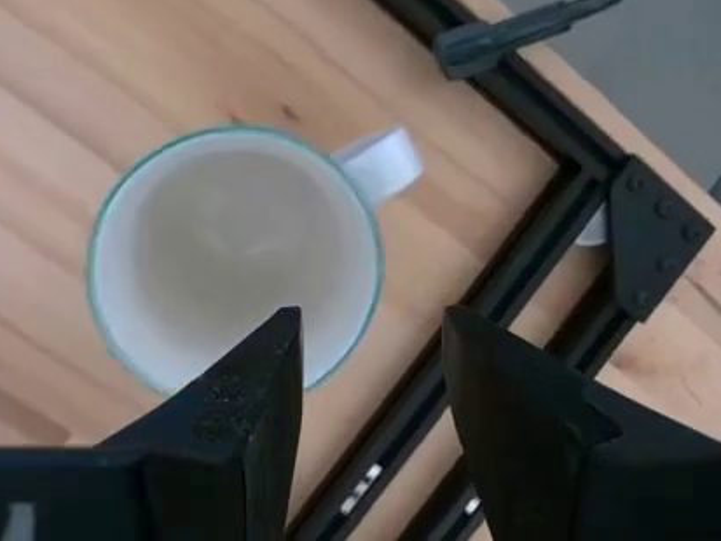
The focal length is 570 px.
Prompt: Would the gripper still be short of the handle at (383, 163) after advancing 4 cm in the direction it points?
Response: yes

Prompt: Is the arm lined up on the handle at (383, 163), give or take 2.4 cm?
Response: yes

